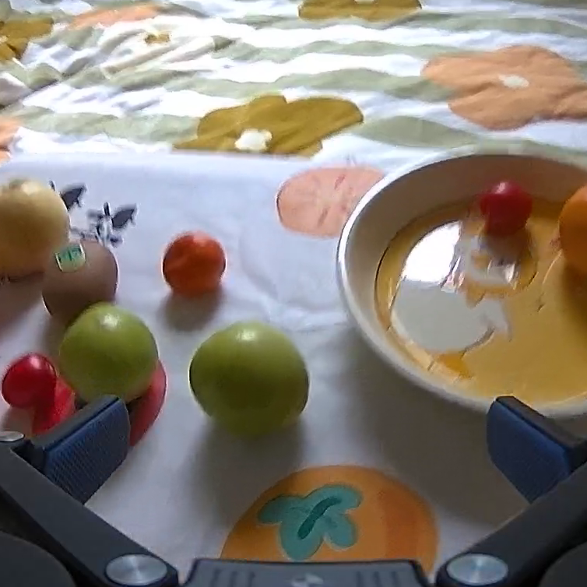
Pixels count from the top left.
Input: I need the width of the green apple located at (247, 374). Give it in metres. A rough figure will do.
Output: 0.05
Input: Which one is deeper in the image, the flowered quilt located at (381, 68) or the bowl?
Output: flowered quilt
Input: Need depth of the green apple located at (247, 374) from the camera. Give it in metres. A rough figure will do.
Output: 0.26
Input: Now find how far the bowl located at (415, 191) is from the flowered quilt located at (381, 68). Give it in metres. A rough figure will do.
Output: 0.62
